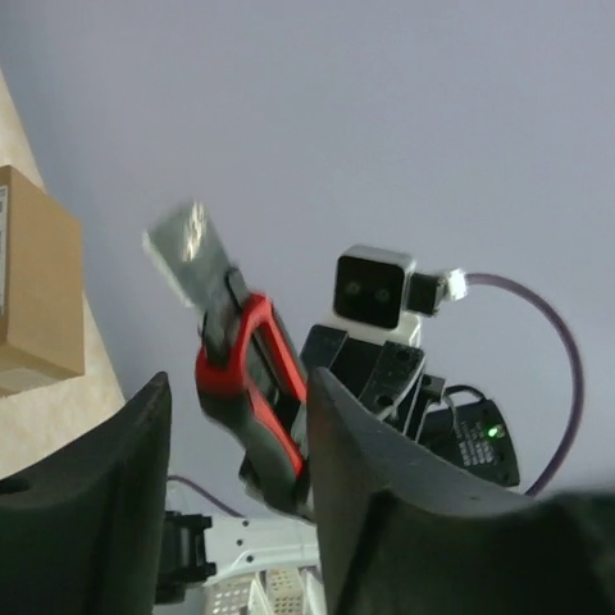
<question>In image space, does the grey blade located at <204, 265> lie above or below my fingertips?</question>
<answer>In the camera image, the grey blade located at <204, 265> is above the fingertips.</answer>
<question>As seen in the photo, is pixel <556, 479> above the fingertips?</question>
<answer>No.</answer>
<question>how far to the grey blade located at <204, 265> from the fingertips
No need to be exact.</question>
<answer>It's 3 cm.</answer>
